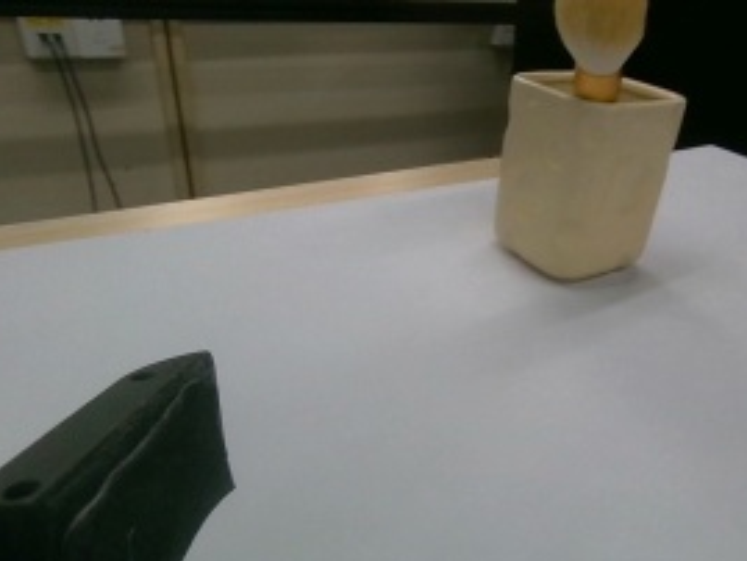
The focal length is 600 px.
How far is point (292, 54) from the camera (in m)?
1.43
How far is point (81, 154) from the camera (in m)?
1.25
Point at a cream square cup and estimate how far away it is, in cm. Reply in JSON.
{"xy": [587, 148], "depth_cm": 32.1}
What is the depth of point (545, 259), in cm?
36.4
